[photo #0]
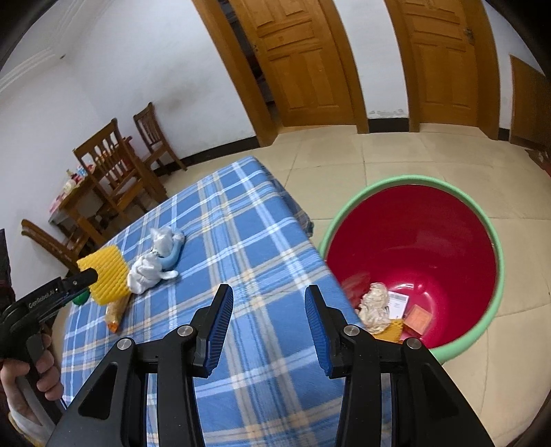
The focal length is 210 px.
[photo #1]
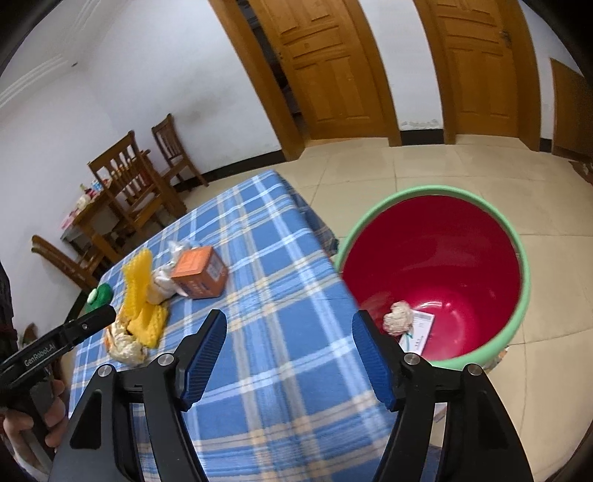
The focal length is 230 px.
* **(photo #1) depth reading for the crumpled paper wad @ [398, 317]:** 1.2 feet
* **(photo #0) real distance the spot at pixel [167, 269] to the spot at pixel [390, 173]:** 4.0 feet
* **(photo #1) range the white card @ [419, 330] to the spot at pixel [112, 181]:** 5.5 feet
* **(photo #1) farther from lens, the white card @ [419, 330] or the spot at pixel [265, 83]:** The spot at pixel [265, 83]
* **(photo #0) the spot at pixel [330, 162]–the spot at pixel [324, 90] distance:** 2.6 feet
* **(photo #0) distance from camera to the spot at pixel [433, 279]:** 1.1 feet
